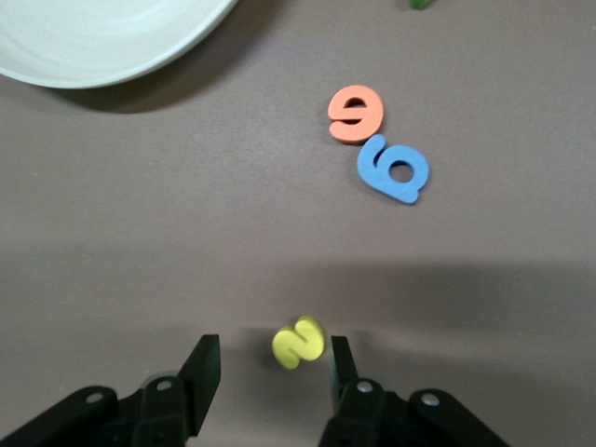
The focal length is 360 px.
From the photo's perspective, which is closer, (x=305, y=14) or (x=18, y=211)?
(x=305, y=14)

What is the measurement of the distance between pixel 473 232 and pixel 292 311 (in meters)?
0.096

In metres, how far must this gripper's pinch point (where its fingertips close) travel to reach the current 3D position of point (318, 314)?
0.031

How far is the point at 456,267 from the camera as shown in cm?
17.2

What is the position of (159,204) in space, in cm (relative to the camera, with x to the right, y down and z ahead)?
(-7.6, -1.1, 19.4)

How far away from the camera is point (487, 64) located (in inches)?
6.57

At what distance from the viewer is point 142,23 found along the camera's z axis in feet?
0.597

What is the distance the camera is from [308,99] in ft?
0.590

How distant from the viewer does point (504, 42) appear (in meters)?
0.165

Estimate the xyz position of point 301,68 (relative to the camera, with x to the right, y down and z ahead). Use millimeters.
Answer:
(0, -78, 180)

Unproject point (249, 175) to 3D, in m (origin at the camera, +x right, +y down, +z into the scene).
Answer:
(-0.026, -0.025, 0.186)

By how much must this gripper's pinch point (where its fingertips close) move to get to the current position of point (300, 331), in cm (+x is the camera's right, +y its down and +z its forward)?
(1.1, -0.7, 1.5)

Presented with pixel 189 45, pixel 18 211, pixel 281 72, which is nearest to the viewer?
pixel 189 45

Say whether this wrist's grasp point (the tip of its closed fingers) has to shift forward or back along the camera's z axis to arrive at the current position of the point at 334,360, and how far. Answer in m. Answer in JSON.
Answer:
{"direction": "back", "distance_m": 0.028}

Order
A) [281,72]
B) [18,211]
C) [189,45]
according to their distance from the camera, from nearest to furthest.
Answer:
[189,45] → [281,72] → [18,211]

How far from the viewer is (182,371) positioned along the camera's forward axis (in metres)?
0.128

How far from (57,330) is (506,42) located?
0.280 metres

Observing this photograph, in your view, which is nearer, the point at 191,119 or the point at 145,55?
the point at 145,55

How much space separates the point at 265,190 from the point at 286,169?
0.015 meters

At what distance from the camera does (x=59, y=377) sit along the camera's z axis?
0.207 meters

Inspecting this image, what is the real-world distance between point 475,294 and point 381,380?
62 millimetres

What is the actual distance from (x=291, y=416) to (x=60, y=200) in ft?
0.573

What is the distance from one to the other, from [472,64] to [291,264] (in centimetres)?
12.9

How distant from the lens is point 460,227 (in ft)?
0.562

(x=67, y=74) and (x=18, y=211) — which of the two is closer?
(x=67, y=74)

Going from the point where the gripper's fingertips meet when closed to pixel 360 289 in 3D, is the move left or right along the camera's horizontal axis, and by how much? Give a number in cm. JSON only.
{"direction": "right", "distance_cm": 4.1}

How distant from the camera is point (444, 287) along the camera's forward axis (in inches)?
6.82
